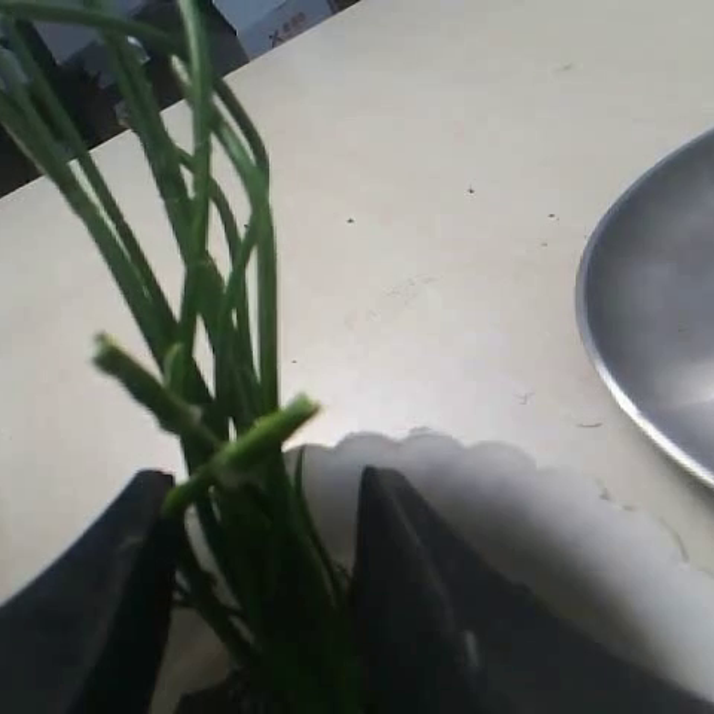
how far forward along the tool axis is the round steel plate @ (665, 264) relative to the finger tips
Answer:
~6.4 in
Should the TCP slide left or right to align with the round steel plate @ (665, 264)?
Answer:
right
